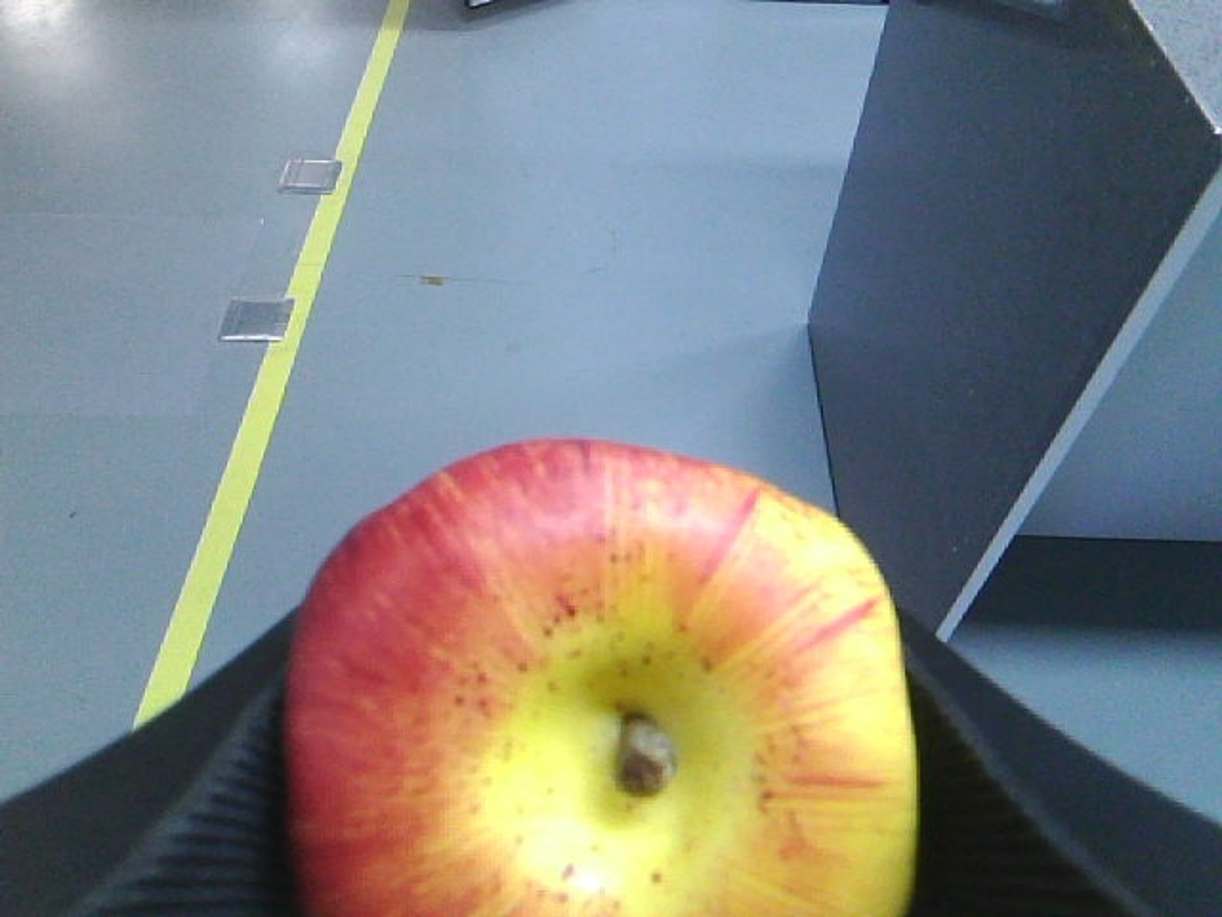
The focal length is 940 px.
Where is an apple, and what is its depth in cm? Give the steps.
Pixel: (596, 673)
Edges: (287, 678), (904, 678)
Apparent size = 904 - 287 = 617 px
Real size ~ 6.4 cm
Depth = focal length * real size / apparent size = 940 * 6.4 / 617 = 9.8 cm
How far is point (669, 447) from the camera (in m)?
1.53
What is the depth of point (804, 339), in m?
1.75
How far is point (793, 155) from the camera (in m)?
2.12
